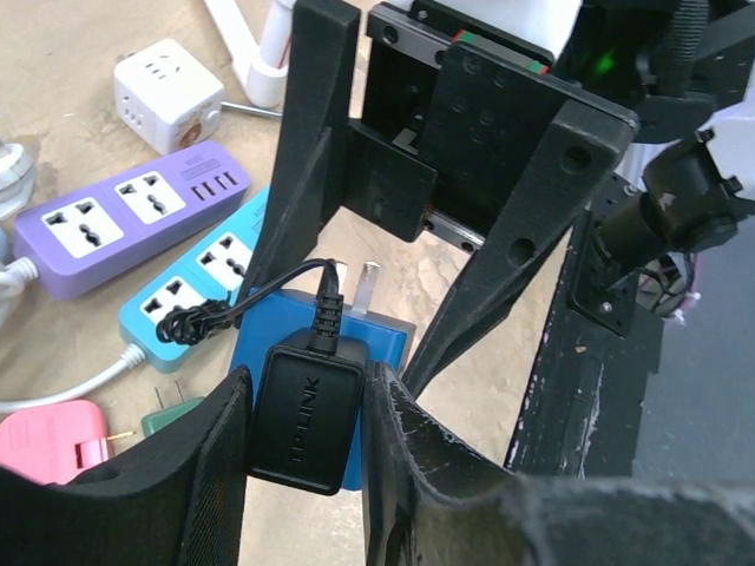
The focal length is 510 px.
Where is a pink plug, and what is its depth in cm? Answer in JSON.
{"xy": [53, 440], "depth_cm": 28.8}
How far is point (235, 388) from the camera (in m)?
0.12
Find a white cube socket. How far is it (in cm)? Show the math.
Position in the image: (170, 94)
Edges: (133, 129), (199, 63)
Apparent size = √((199 - 133)² + (129 - 63)²) = 93 px
Physical size ≈ 7.0 cm
Distance from the camera = focal length · physical size / apparent size = 510 · 7.0 / 93 = 38.4 cm
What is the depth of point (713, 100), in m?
0.24
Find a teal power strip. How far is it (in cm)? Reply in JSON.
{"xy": [201, 277], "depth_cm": 34.0}
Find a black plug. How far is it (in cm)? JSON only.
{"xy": [307, 419], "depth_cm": 12.6}
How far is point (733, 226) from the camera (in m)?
0.41
